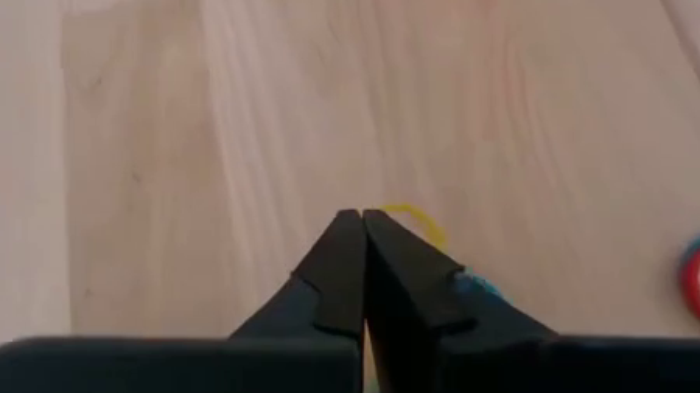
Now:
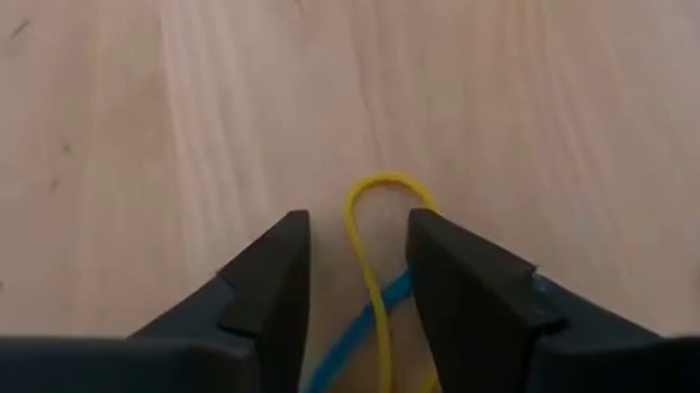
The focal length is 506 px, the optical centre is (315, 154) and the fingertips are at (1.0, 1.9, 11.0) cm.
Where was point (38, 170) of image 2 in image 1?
[115, 198]
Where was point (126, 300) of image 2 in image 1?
[191, 304]
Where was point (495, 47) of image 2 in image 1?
[484, 92]
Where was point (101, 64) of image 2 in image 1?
[163, 110]
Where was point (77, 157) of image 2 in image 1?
[146, 187]
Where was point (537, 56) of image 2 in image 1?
[518, 99]
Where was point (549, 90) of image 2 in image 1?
[529, 128]
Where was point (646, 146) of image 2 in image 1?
[607, 174]
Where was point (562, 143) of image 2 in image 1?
[539, 172]
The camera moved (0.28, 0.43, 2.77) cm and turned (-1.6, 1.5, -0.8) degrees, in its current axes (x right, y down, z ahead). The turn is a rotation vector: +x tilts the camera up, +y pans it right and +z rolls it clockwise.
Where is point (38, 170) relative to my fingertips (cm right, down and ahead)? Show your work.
In image 1: (115, 198)
Lens distortion: small
With the camera's turn undone = (115, 198) rotated by (1.6, -1.5, 0.8) degrees = (99, 181)
Disparity in x = 99 - 38 = 61 px
Pixels from centre = 99 - 315 = -216 px
Depth = (focal length × move right - pixels from centre × move ahead) / disparity = (506 × 0.28 - (-216) × 2.77) / 61 = (141.68 - (-598.32)) / 61 = 740 / 61 = 12.1 cm
Right of the camera = (x - centre x) × depth / focal length = (38 - 315) × 12.1 / 506 = -6.6 cm
Down from the camera = (y - centre y) × depth / focal length = (170 - 154) × 12.1 / 506 = 0.4 cm
From the fingertips = (right, down, depth) - fingertips = (-6.6, 0.4, 12.1) - (1.0, 1.9, 11.0) = (-7.6, -1.5, 1.1) cm
Would closing now pinch that exact spot? no
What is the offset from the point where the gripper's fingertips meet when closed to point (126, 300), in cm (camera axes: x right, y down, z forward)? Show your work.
In image 1: (191, 304)
Lens distortion: small
With the camera's turn undone = (191, 304) rotated by (1.6, -1.5, 0.8) degrees = (176, 288)
Disparity in x = 176 - 126 = 50 px
Pixels from centre = 176 - 315 = -139 px
Depth = (focal length × move right - pixels from centre × move ahead) / disparity = (506 × 0.28 - (-139) × 2.77) / 50 = (141.68 - (-385.03)) / 50 = 526.71 / 50 = 10.5 cm
Right of the camera = (x - centre x) × depth / focal length = (126 - 315) × 10.5 / 506 = -3.9 cm
Down from the camera = (y - centre y) × depth / focal length = (300 - 154) × 10.5 / 506 = 3.0 cm
From the fingertips = (right, down, depth) - fingertips = (-3.9, 3.0, 10.5) - (1.0, 1.9, 11.0) = (-4.9, 1.1, -0.5) cm
Would closing now pinch that exact spot? maybe
